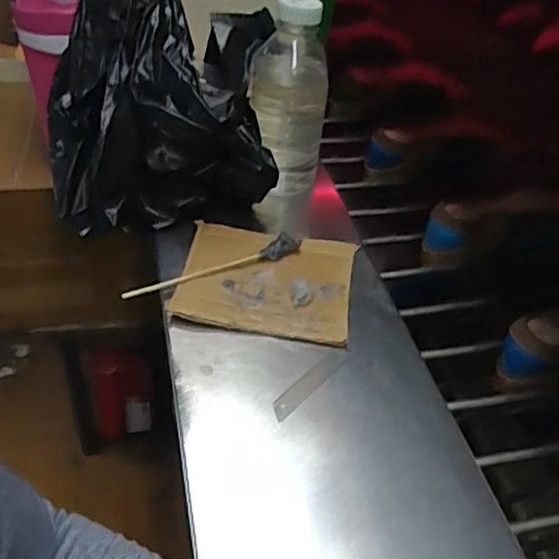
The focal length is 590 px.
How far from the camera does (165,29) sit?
0.589 meters

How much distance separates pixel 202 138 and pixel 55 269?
1.539ft

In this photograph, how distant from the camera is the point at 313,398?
0.517 metres

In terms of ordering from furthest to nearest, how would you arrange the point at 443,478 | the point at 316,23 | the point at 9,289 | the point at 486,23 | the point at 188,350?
the point at 486,23
the point at 9,289
the point at 316,23
the point at 188,350
the point at 443,478

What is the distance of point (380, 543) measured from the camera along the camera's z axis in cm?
43.2

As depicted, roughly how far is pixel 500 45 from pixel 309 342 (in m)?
1.121

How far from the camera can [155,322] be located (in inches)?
40.56

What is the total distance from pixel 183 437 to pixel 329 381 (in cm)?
13.9

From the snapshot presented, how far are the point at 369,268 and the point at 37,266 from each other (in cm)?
56.4

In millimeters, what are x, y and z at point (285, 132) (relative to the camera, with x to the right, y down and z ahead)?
(7, -175, 710)

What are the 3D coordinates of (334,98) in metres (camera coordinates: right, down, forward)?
(0.091, -0.302, 0.996)

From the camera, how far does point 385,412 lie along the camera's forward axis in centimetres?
51.5

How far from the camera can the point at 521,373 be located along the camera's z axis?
60.1 centimetres

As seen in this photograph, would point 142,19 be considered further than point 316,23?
No

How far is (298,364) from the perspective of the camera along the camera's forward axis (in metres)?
0.547

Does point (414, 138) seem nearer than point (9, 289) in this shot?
Yes

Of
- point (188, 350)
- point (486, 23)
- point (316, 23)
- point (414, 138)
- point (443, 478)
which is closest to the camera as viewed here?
point (443, 478)

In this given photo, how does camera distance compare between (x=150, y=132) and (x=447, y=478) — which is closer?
(x=447, y=478)

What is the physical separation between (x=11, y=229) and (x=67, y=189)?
30.4 cm

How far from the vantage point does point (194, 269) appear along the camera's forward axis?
61.2 centimetres

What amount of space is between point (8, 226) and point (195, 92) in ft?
1.516

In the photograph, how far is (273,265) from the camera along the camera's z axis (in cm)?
63.9

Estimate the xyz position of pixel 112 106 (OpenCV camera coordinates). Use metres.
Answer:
(-0.165, -0.172, 0.593)
